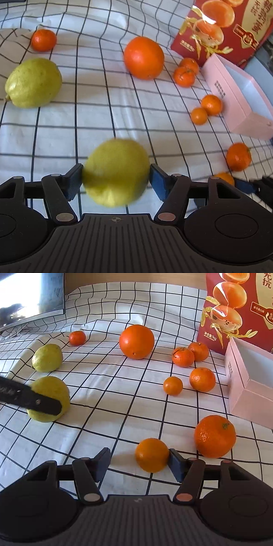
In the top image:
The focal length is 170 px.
### How far should the jaws open to grab the yellow lemon at (116, 173)?
roughly 5.1 cm

